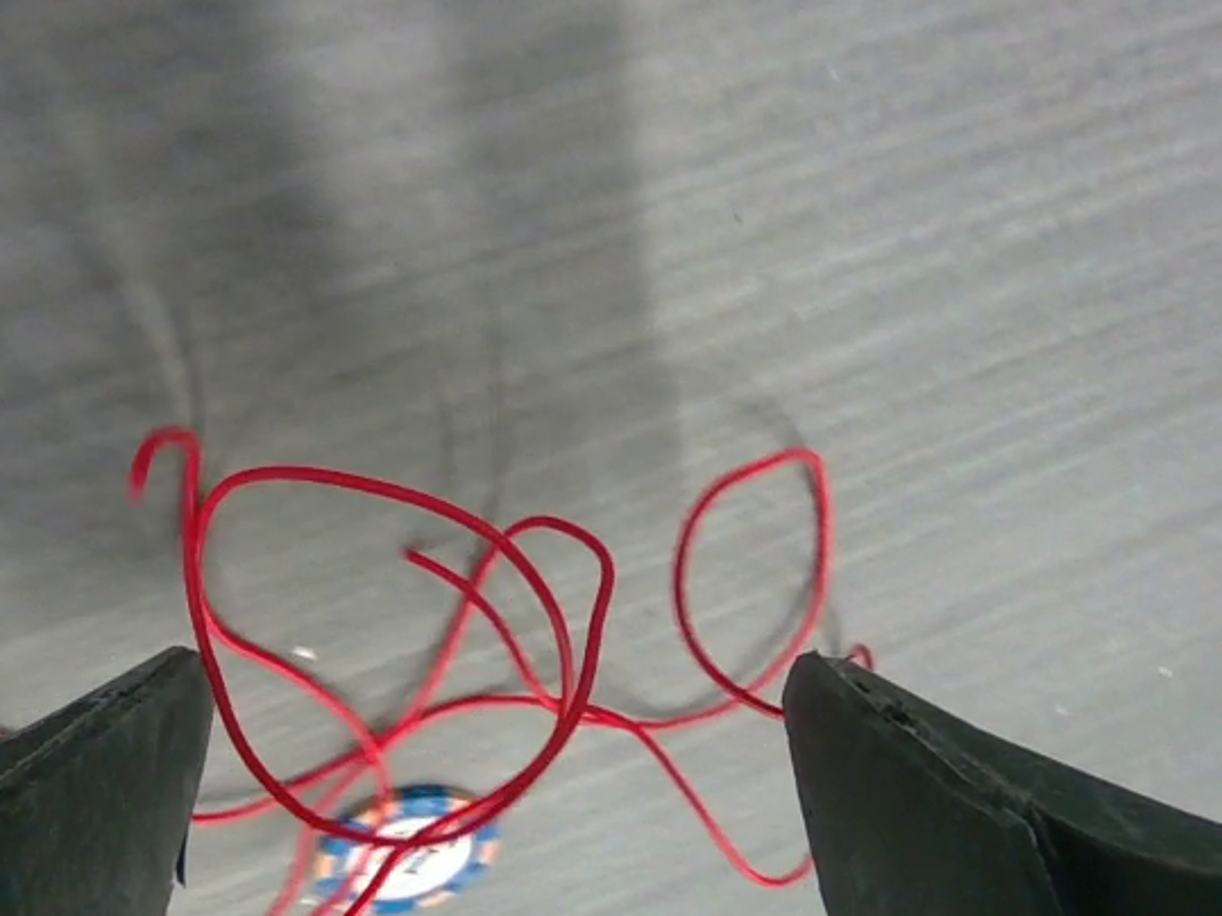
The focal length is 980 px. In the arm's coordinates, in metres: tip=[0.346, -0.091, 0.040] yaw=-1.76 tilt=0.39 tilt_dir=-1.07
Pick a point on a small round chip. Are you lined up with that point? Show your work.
Small round chip: at (434, 874)
Going straight down, the gripper lands at: (461, 560)
Gap right in the image ≈ -0.009 m
Gap up in the image ≈ -0.086 m
Image right, in the arm's axes = (cos(yaw), sin(yaw)) = (cos(-1.76), sin(-1.76)) = (-0.188, -0.982)
Image up, in the arm's axes = (-sin(yaw), cos(yaw)) = (0.982, -0.188)
Move = gap right × image right + gap up × image up = -0.009 × (-0.188, -0.982) + (-0.086) × (0.982, -0.188) = (-0.083, 0.025) m
New position = tip + move = (0.346, -0.091) + (-0.083, 0.025) = (0.263, -0.066) m
Length of the move = √((-0.083)² + 0.025²) = 0.087 m
Lined up (within 0.02 m)? 0.087 ≥ 0.02, so no
